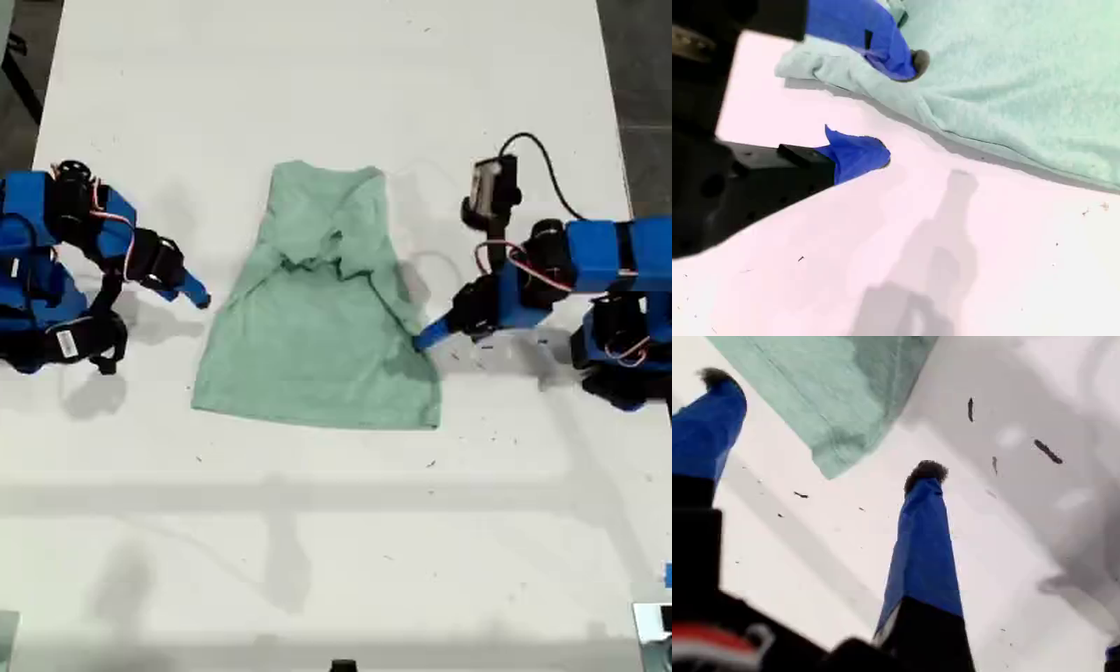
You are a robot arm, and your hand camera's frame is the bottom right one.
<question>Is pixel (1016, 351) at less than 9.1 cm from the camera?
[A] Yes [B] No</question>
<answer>B</answer>
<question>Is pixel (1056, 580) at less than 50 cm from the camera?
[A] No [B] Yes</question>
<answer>B</answer>
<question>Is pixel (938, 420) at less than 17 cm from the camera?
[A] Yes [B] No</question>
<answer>B</answer>
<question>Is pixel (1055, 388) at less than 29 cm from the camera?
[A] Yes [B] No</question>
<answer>A</answer>
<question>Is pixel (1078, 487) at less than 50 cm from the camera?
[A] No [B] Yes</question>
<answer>B</answer>
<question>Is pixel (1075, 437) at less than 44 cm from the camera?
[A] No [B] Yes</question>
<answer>B</answer>
